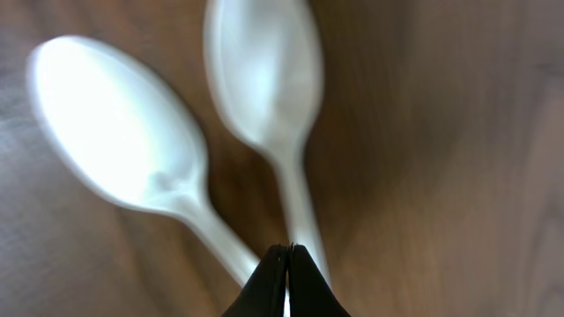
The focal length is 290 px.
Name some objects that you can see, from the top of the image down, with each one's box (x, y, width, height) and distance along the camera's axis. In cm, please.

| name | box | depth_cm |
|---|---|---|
| white plastic spoon | [204, 0, 126, 284] | 10.4 |
| white plastic spoon | [28, 36, 230, 250] | 9.5 |

